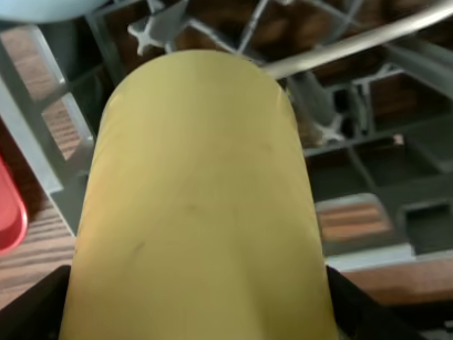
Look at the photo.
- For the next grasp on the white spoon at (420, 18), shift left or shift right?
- It's right for the white spoon at (420, 18).
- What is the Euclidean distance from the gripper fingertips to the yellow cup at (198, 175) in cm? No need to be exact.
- About 3 cm from the yellow cup at (198, 175).
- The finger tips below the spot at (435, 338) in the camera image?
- No.
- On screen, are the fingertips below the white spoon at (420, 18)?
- Yes.
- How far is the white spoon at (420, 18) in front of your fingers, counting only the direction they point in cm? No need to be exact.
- 9 cm.
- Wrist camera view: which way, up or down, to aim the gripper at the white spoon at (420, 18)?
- Looks like up.
